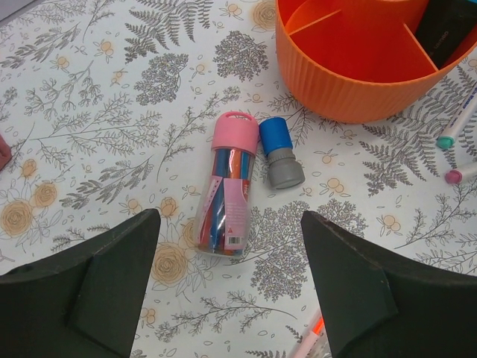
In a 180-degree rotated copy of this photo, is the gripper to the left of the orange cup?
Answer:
No.
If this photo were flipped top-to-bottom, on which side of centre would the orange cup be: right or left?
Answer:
Right.
